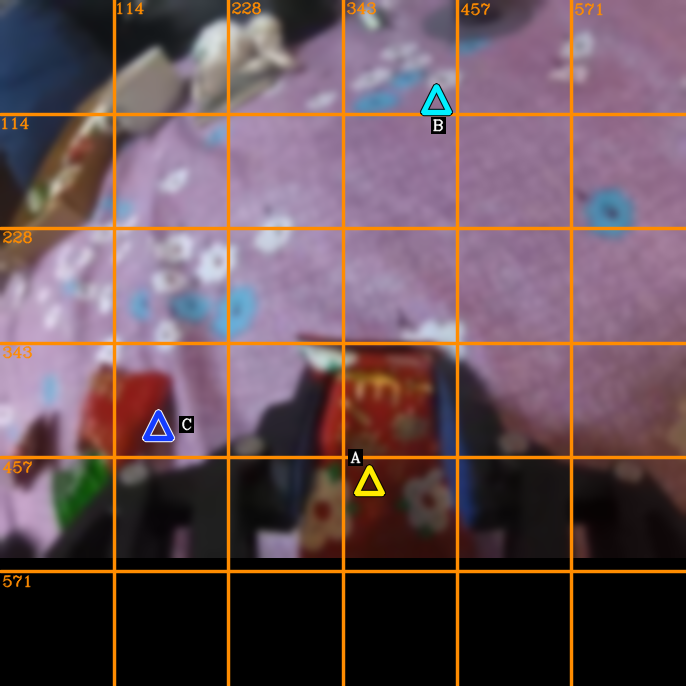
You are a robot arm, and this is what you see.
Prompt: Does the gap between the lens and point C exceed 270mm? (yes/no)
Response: no

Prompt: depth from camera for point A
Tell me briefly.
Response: Roughly 85mm from the viewpoint.

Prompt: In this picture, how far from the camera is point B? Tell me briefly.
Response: I'd say 190mm.

